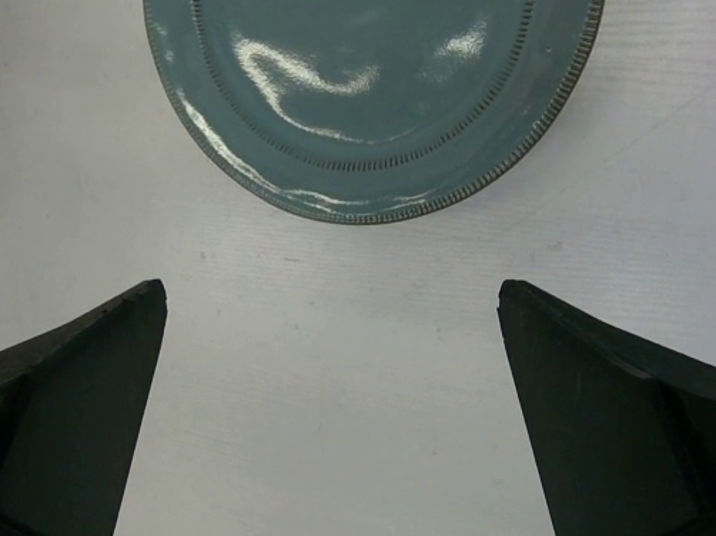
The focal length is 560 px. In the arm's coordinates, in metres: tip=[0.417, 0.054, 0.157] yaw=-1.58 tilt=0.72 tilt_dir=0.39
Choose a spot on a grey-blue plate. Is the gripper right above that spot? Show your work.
Grey-blue plate: at (372, 29)
Where the gripper would land: (419, 206)
Offset right in the picture ≈ -0.029 m
Offset up in the picture ≈ 0.086 m
Picture right, in the arm's axes = (cos(yaw), sin(yaw)) = (cos(-1.58), sin(-1.58)) = (-0.009, -1.000)
Picture up, in the arm's axes = (-sin(yaw), cos(yaw)) = (1.000, -0.009)
Move = offset right × picture right + offset up × picture up = -0.029 × (-0.009, -1.000) + 0.086 × (1.000, -0.009) = (0.086, 0.028) m
Goal = tip + move = (0.417, 0.054) + (0.086, 0.028) = (0.503, 0.082) m
Length of the move = √(0.086² + 0.028²) = 0.090 m
Lined up (within 0.02 m)? 0.090 ≥ 0.02, so no
